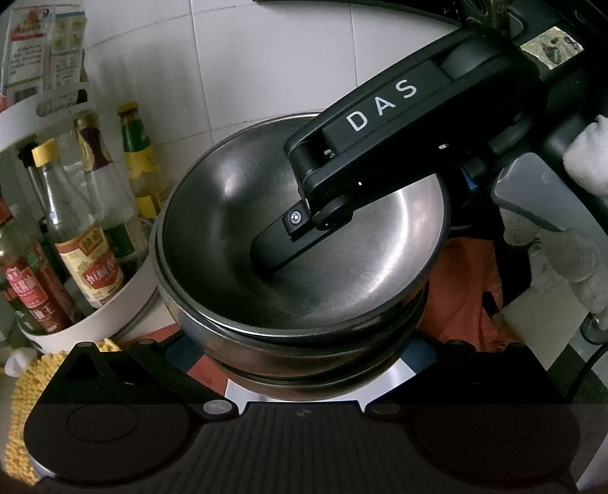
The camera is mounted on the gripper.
The surface at 227,331 appears at a camera distance of 3.3 inches.
The surface at 254,277 lies at roughly 5.6 inches from the camera.
The distance from the camera to the surface at 185,35 exceeds that to the surface at 356,271 by 9.0 inches.
A string stretched from the surface at 116,164 to the surface at 356,271 would measure 20.9 inches.
Of the surface at 384,116 and the surface at 117,177, the lower depth value goes to the surface at 384,116.
The distance from the camera to the surface at 116,164 is 17.5 inches.
The actual distance between the surface at 384,116 and the surface at 254,277 is close to 3.8 inches.
